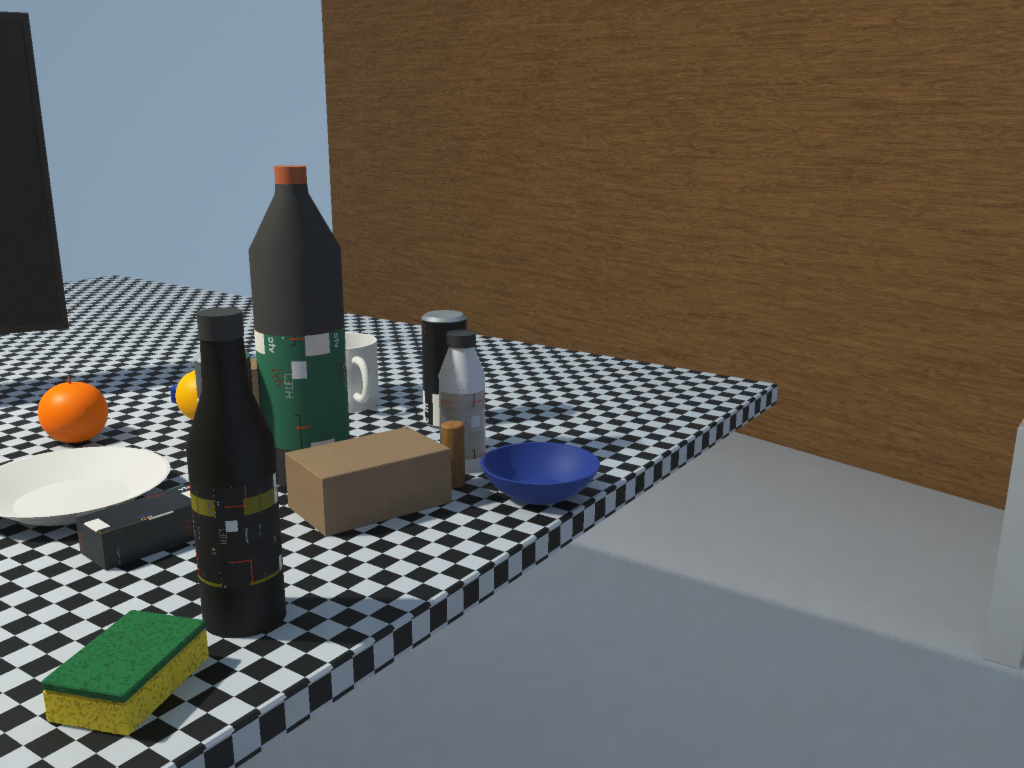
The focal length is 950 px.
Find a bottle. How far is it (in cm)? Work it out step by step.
Location: (298, 321)
Edges: (254, 328), (343, 321)
Span in the image = √((343 - 254)² + (328 - 321)²) = 89 px
True span ≈ 8.6 cm
Distance = focal length × true span / span in the image = 950 × 8.6 / 89 = 91.8 cm
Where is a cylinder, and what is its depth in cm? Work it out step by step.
Location: (457, 448)
Edges: (453, 421), (453, 487)
Span in the image = 487 - 421 = 66 px
True span ≈ 6.8 cm
Distance = focal length × true span / span in the image = 950 × 6.8 / 66 = 97.9 cm
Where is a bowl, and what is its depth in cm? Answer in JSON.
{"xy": [539, 469], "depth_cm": 97.3}
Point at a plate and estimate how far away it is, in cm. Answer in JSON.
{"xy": [76, 483], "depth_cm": 95.1}
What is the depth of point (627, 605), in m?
2.59
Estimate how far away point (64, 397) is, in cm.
104.8
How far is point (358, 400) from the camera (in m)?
1.17
